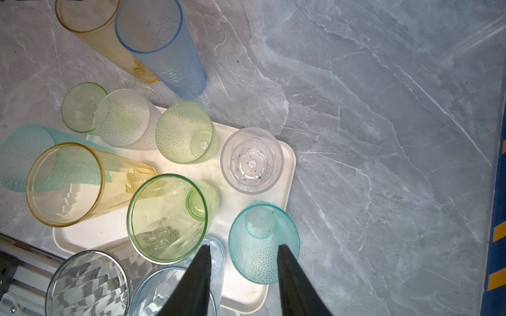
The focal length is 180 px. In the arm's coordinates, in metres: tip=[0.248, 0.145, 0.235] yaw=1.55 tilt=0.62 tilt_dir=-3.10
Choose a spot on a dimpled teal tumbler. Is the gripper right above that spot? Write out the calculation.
Dimpled teal tumbler: pixel (264, 228)
Where the gripper would land: (249, 216)
Offset right in the image ≈ 0.016 m
Offset up in the image ≈ -0.014 m
Image right, in the arm's axes = (cos(yaw), sin(yaw)) = (cos(1.55), sin(1.55)) = (0.021, 1.000)
Image up, in the arm's axes = (-sin(yaw), cos(yaw)) = (-1.000, 0.021)
Move = offset right × image right + offset up × image up = 0.016 × (0.021, 1.000) + (-0.014) × (-1.000, 0.021) = (0.014, 0.016) m
New position = tip + move = (0.248, 0.145) + (0.014, 0.016) = (0.262, 0.161) m
Length of the move = √(0.014² + 0.016²) = 0.021 m
Lined up (within 0.02 m)? 0.021 ≥ 0.02, so no
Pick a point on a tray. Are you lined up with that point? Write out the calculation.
Tray: pixel (243, 296)
Where the gripper would land: (249, 216)
Offset right in the image ≈ -0.015 m
Offset up in the image ≈ -0.140 m
Image right, in the arm's axes = (cos(yaw), sin(yaw)) = (cos(1.55), sin(1.55)) = (0.021, 1.000)
Image up, in the arm's axes = (-sin(yaw), cos(yaw)) = (-1.000, 0.021)
Move = offset right × image right + offset up × image up = -0.015 × (0.021, 1.000) + (-0.140) × (-1.000, 0.021) = (0.140, -0.018) m
New position = tip + move = (0.248, 0.145) + (0.140, -0.018) = (0.388, 0.127) m
Length of the move = √(0.140² + (-0.018)²) = 0.141 m
Lined up (within 0.02 m)? 0.141 ≥ 0.02, so no
